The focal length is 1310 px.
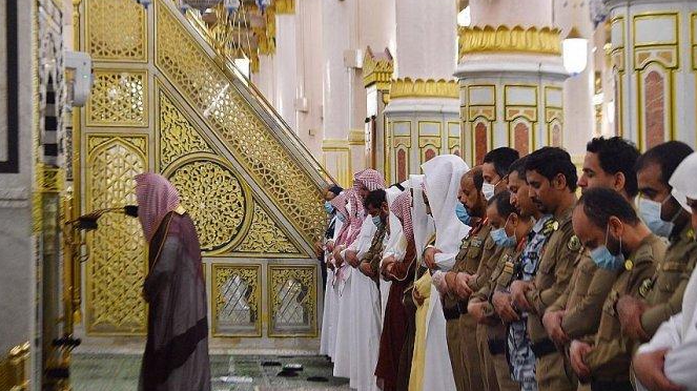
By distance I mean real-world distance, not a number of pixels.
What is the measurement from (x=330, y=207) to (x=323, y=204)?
44 centimetres

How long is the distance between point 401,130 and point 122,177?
2.68 meters

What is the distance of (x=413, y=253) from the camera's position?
25.7 ft

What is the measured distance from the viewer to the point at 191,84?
1252 centimetres

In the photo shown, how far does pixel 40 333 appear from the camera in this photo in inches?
267

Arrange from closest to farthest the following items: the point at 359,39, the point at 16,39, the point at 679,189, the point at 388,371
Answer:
the point at 679,189 < the point at 16,39 < the point at 388,371 < the point at 359,39

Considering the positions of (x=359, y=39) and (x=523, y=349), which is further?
(x=359, y=39)

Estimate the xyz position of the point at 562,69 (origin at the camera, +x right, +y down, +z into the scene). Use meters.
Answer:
(1.51, -0.89, 9.25)

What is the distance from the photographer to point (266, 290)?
492 inches

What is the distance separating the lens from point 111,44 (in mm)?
12429

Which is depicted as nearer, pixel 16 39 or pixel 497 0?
pixel 16 39

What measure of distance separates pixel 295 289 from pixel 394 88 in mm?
2253

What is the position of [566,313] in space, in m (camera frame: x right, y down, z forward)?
(0.76, 0.41, 4.55)

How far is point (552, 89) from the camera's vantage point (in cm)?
927

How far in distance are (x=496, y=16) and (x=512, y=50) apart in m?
0.85

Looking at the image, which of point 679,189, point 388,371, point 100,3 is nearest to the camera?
point 679,189

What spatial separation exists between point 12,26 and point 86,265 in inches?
243

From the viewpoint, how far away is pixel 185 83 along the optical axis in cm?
1253

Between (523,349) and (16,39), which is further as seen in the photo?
(16,39)

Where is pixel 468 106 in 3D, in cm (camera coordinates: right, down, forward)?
(85, -63, 932)

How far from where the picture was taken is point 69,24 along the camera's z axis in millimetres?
12039

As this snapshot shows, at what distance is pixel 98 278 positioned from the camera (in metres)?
12.3

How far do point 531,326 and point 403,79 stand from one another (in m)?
6.88
